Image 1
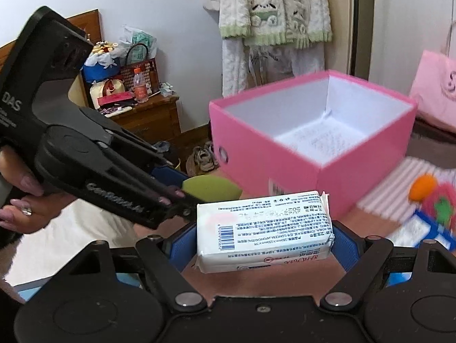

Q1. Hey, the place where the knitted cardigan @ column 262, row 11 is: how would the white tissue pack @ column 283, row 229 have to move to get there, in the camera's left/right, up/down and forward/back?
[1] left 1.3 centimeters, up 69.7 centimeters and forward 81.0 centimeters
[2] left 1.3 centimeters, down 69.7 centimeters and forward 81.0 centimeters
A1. 1

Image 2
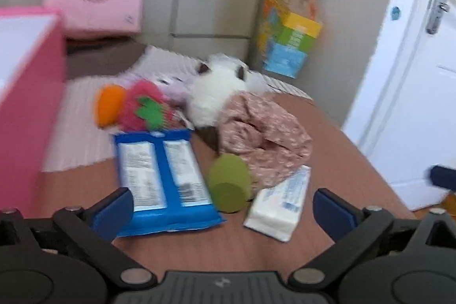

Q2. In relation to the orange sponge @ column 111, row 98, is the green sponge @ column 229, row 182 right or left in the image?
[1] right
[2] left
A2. 1

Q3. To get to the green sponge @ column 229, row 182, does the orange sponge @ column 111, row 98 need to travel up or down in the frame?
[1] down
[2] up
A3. 1

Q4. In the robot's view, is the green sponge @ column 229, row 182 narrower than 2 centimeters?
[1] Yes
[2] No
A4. 2

